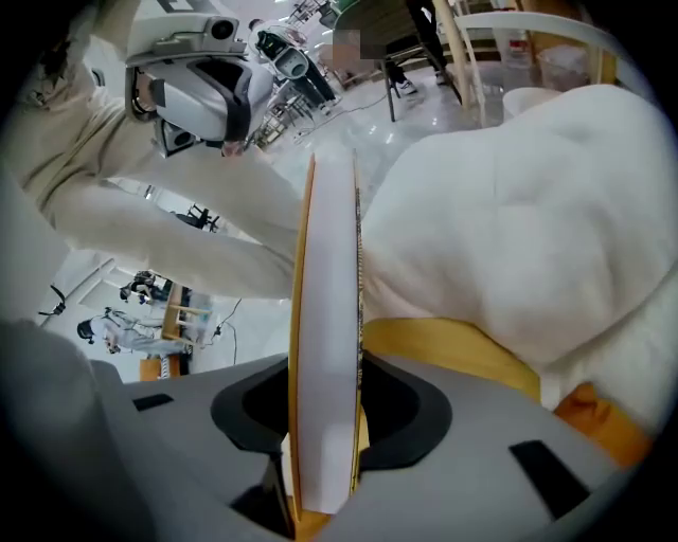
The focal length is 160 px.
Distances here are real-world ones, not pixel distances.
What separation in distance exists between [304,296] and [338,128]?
158.7cm

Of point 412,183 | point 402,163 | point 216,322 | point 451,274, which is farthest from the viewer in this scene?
point 216,322

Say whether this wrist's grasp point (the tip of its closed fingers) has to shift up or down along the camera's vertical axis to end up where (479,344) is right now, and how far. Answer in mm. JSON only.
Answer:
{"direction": "down", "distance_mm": 21}

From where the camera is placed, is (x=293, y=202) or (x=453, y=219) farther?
(x=293, y=202)

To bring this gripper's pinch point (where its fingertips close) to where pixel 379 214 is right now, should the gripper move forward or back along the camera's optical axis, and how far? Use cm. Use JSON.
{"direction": "forward", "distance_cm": 7.6}

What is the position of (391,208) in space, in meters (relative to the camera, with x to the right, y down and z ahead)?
(0.062, -0.075, 0.168)

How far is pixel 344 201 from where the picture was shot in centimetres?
9.6

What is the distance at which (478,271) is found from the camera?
0.10 metres

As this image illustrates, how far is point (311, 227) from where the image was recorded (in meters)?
0.09

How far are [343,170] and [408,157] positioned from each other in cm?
13.7

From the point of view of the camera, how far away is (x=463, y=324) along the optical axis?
142mm

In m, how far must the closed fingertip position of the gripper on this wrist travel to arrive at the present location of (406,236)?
0.12

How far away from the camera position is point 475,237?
4.01 inches

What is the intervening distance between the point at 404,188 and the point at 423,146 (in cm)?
7.0

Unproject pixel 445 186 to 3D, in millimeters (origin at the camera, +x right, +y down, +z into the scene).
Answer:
(99, -80, 119)

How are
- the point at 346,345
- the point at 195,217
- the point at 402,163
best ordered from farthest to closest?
the point at 195,217 → the point at 402,163 → the point at 346,345

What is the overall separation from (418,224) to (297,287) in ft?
0.41

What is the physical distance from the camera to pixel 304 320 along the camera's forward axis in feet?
0.26

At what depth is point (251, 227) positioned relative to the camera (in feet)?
1.34

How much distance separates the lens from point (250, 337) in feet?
3.59

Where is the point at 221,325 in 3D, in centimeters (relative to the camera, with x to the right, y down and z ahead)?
(-117.1, 52.3, 138.7)

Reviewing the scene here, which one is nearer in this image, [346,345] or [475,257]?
[346,345]

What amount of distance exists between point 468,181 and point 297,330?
0.17 meters

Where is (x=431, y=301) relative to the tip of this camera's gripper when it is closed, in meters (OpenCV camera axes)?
(0.107, -0.025, 0.047)

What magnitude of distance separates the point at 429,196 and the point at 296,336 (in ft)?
0.53

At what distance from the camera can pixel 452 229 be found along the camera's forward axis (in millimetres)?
115

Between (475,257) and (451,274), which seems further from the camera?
(451,274)
